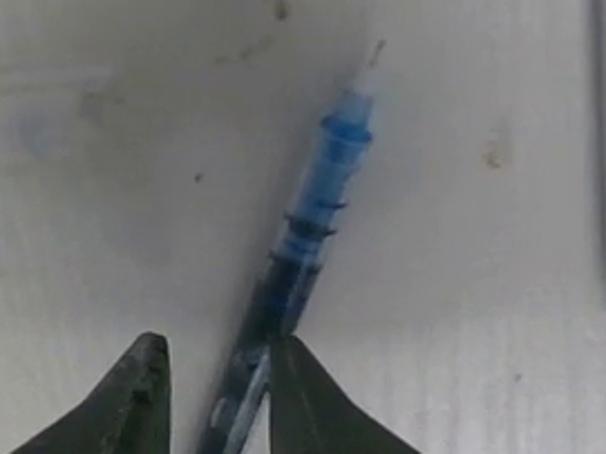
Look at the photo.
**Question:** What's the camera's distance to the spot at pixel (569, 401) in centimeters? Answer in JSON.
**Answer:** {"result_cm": 16.6}

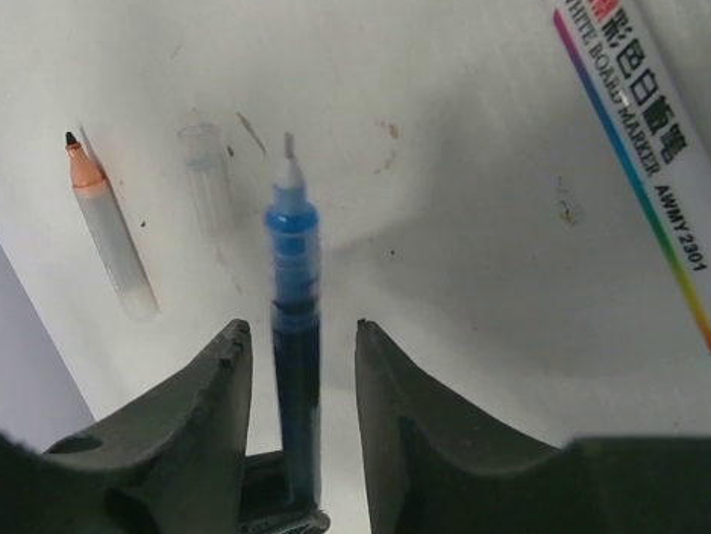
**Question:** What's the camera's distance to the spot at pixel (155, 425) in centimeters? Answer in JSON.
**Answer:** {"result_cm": 7.9}

